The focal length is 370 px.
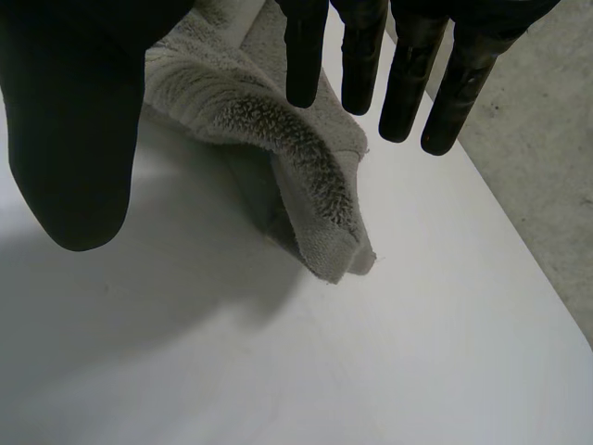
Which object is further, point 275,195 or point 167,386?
point 275,195

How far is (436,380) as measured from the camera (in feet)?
0.89

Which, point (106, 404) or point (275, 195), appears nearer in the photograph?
point (106, 404)

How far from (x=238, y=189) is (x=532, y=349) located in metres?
0.42

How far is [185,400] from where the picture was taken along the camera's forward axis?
155mm

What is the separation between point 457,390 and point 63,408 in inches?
10.66

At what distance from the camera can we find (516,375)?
0.37 m

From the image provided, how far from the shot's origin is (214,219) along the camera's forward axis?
21.1 centimetres

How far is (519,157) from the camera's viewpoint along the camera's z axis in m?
0.60

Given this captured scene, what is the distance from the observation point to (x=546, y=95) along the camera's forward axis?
562 millimetres

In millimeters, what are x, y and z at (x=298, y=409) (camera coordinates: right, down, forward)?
(3, 96, 184)

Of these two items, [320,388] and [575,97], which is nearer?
[320,388]

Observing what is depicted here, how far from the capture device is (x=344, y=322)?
237 mm

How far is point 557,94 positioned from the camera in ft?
1.81

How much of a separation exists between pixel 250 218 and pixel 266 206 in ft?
0.05

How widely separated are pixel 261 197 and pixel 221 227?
3.8cm

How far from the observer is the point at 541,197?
59.9 centimetres

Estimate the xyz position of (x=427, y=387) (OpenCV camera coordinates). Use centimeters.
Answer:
(9.7, 12.1, 26.1)

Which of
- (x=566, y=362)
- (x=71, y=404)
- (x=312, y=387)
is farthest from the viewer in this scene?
(x=566, y=362)

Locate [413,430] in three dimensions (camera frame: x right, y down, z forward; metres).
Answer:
(0.077, 0.135, 0.232)

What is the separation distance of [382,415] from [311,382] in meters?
0.06

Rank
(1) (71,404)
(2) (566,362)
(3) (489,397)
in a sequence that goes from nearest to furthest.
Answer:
1. (1) (71,404)
2. (3) (489,397)
3. (2) (566,362)

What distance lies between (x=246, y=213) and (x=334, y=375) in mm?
109
